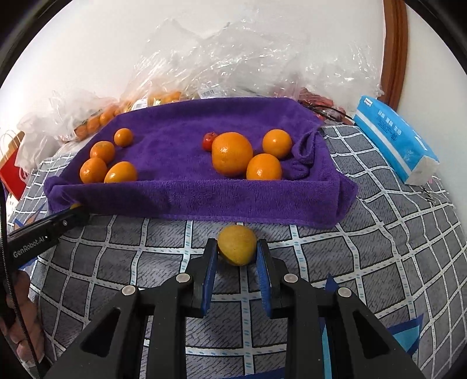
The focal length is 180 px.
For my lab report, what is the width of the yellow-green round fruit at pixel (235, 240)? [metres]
~0.024m.
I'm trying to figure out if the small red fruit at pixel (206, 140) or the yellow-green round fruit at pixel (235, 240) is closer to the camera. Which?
The yellow-green round fruit.
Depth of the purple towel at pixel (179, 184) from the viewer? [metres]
~0.127m.
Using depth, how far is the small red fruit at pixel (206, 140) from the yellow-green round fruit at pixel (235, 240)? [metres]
~0.133m.
